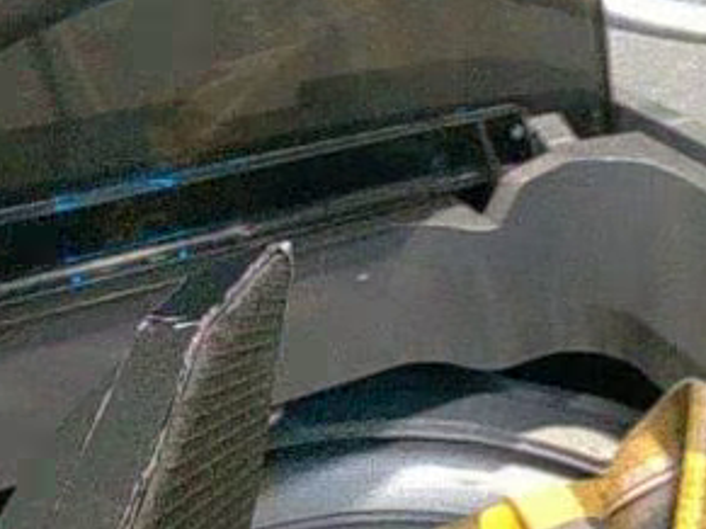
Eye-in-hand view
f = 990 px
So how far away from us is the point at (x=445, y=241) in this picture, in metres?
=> around 0.386 metres
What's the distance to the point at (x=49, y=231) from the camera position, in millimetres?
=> around 354 millimetres
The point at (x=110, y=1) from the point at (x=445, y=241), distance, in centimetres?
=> around 15.2 centimetres
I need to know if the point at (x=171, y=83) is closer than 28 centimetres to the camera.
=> no
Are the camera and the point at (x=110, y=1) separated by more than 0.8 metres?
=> no
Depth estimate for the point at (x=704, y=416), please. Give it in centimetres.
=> around 32.6 centimetres
